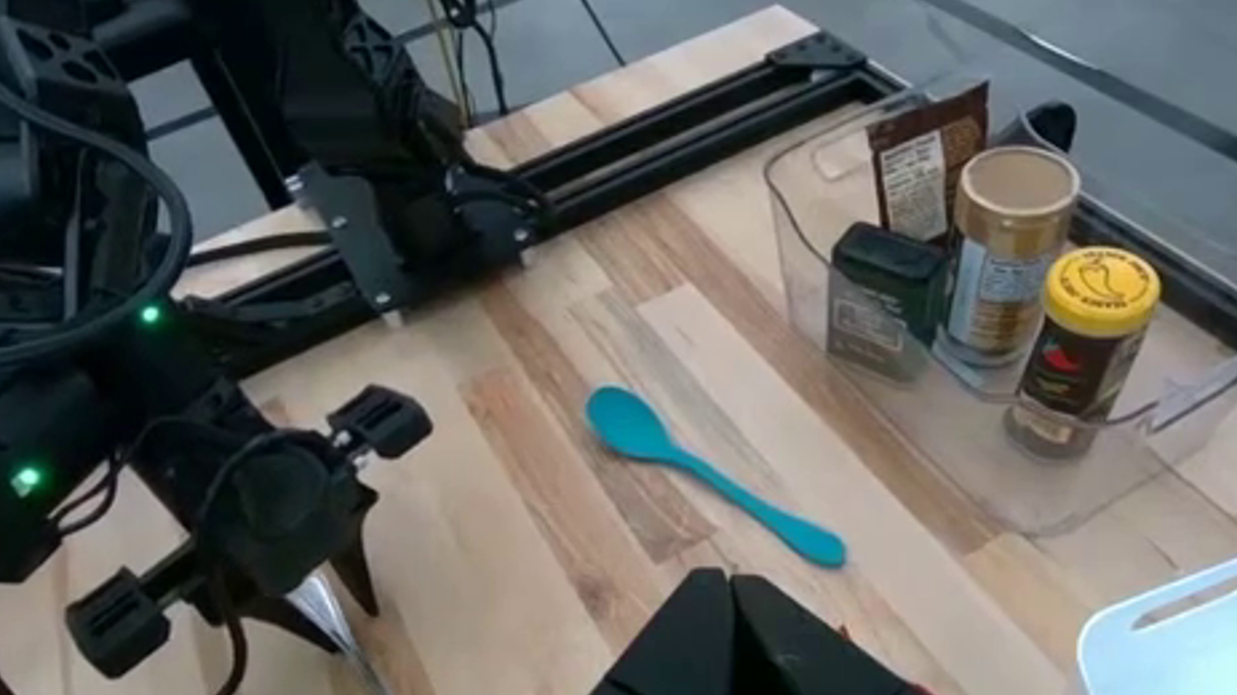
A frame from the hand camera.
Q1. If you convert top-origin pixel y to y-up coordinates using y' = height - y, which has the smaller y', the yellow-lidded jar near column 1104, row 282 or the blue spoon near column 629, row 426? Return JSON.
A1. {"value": "the blue spoon"}

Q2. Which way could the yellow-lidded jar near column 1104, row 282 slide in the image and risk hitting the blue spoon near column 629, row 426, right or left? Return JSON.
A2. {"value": "left"}

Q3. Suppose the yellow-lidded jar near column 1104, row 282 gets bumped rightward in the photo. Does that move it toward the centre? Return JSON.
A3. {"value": "no"}

